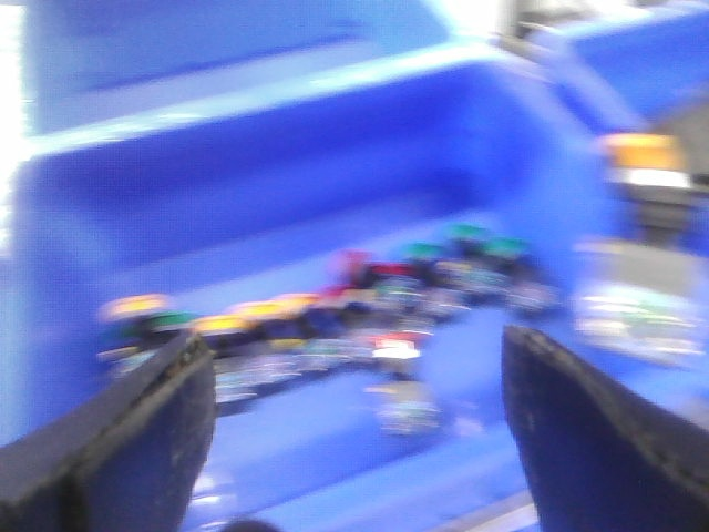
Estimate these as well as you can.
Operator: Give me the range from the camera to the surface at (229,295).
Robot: 53.0cm.
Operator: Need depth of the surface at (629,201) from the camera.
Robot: 20.0cm.
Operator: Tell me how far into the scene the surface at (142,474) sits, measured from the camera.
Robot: 8.1cm.
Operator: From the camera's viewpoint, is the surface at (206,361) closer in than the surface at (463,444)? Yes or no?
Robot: Yes.
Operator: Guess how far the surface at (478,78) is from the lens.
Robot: 50.2cm.
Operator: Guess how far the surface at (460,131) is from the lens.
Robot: 54.6cm.
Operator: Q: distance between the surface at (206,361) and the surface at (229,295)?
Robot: 43.4cm.
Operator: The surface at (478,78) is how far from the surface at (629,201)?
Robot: 33.1cm.
